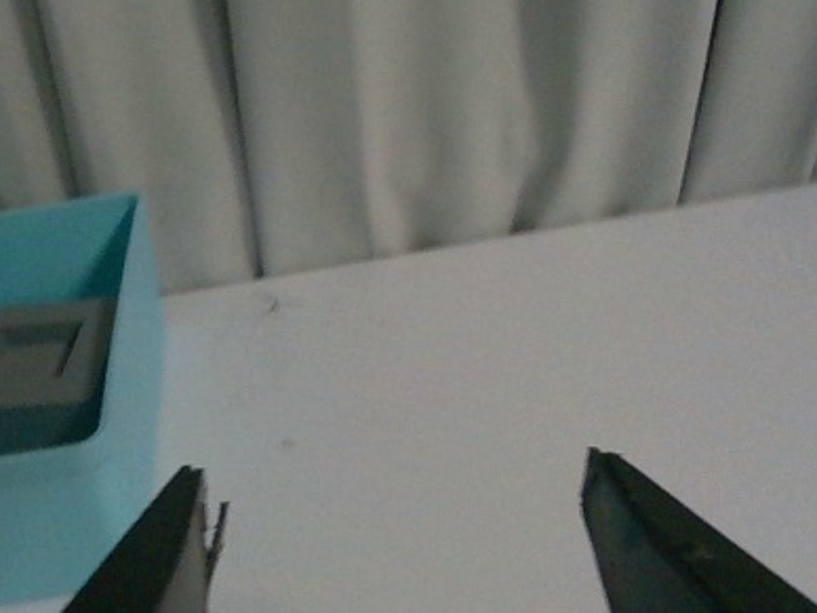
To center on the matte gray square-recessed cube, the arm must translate left.
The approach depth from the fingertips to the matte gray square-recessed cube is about 10.9in.
